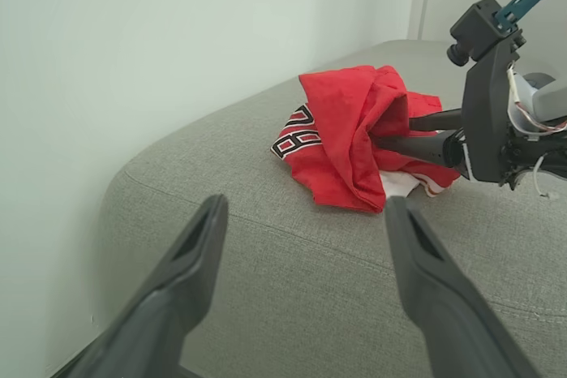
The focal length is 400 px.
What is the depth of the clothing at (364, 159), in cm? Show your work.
Physical size ≈ 13.7 cm
Opposite edges: (341, 70), (378, 212)
Size in pixels = √((378 - 341)² + (212 - 70)²) = 147 px
Distance from the camera = focal length × physical size / size in pixels = 400 × 13.7 / 147 = 37.3 cm
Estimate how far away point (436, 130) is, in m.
0.346
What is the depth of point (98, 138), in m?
0.477
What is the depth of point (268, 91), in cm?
65.3
